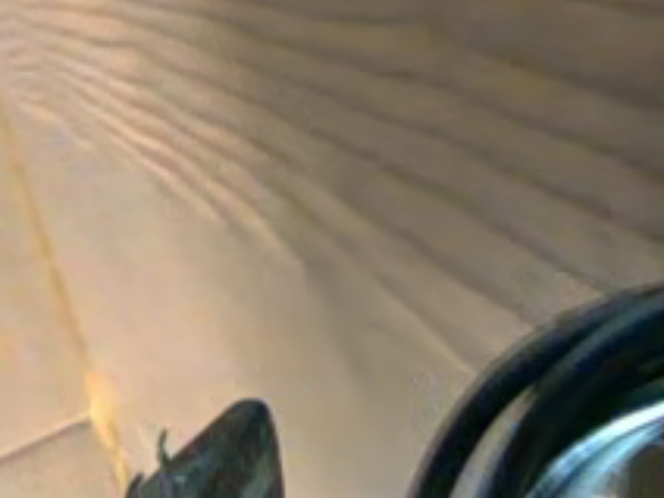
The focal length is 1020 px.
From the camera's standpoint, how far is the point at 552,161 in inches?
5.76

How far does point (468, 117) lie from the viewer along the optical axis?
0.164 meters

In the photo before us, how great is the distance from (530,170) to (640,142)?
0.028 meters

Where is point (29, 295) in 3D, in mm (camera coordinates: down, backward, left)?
(30, -773, 209)

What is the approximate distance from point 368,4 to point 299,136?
0.196 ft

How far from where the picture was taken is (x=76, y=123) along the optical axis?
484 millimetres

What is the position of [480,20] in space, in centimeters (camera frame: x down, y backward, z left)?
(-3.4, -14.9, -2.2)

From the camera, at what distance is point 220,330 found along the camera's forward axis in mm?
379

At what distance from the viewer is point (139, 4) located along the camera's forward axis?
0.316 metres

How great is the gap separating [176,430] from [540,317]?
0.392 m

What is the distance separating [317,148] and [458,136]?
0.213 ft

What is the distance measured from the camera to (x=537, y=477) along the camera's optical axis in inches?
5.25

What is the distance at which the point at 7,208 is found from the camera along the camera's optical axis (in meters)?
0.750

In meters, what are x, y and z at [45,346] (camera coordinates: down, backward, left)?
(0.067, -0.790, 0.201)

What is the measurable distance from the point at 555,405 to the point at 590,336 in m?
0.010

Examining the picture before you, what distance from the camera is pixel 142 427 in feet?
2.102

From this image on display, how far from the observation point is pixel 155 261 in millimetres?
437

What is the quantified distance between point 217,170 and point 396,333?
0.328 ft
